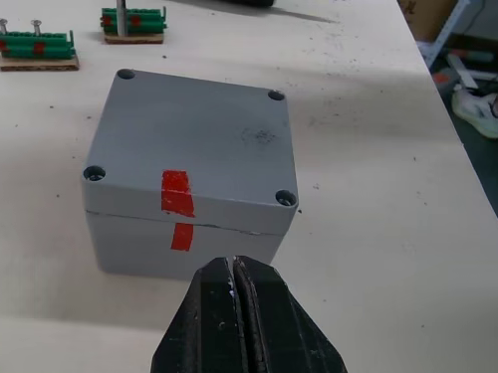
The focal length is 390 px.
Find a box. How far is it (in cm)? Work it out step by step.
Position in the image: (189, 184)
Endpoints: (86, 167), (296, 188)
Span in the image = √((296 - 86)² + (188 - 167)²) = 211 px
Actual span ≈ 7.5 cm
Depth = focal length · actual span / span in the image = 390 · 7.5 / 211 = 13.9 cm
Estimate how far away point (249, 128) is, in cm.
15.9
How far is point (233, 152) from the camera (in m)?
0.149
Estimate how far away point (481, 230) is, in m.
0.211
